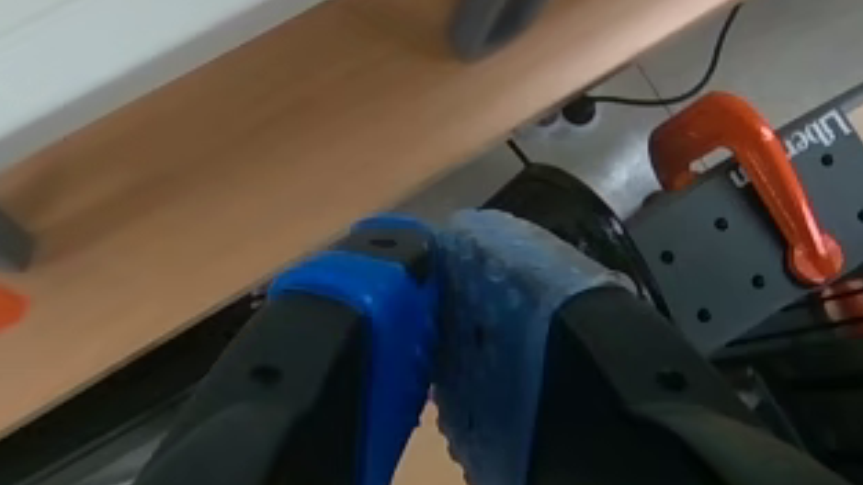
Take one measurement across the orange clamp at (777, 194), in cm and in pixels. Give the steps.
Real span ≈ 10.0 cm
Endpoints: (669, 118), (838, 238)
Span in pixels = √((838 - 669)² + (238 - 118)²) = 207 px
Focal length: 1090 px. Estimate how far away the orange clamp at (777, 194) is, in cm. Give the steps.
Depth = focal length × real span / span in pixels = 1090 × 10.0 / 207 = 52.7 cm
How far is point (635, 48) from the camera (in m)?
0.53
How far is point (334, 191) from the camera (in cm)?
50.7
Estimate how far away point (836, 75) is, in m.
1.37
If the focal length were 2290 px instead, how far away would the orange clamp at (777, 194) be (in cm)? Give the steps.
Depth = focal length × real span / span in pixels = 2290 × 10.0 / 207 = 110.6 cm
